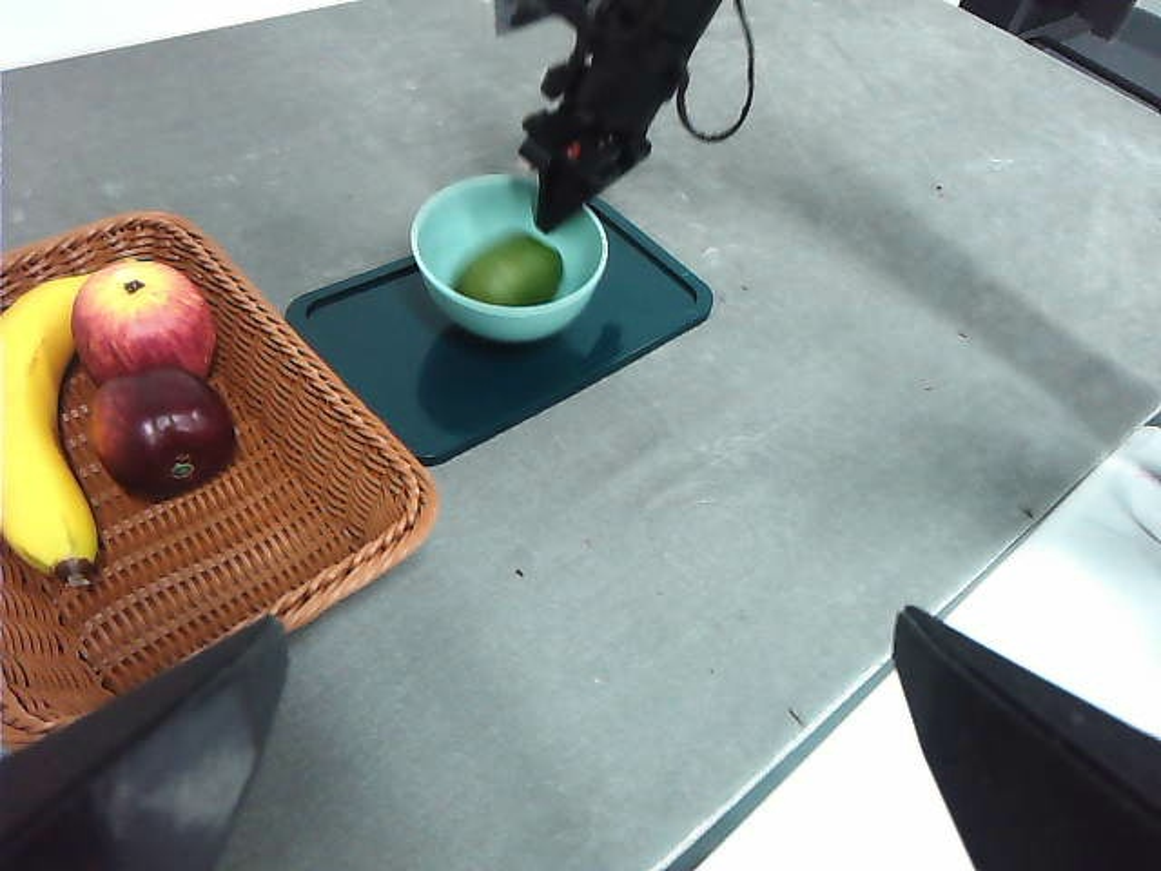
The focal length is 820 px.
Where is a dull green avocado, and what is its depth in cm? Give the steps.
Location: (510, 273)
Edge pixels: (463, 270), (561, 270)
Apparent size = 561 − 463 = 98 px
Real size ≈ 6.4 cm
Distance from the camera = focal length × real size ÷ apparent size = 820 × 6.4 ÷ 98 = 53.6 cm
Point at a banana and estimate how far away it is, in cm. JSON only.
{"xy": [37, 456], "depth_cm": 39.7}
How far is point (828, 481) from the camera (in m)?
0.510
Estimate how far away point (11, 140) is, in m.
0.624
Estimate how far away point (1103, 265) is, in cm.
70.1
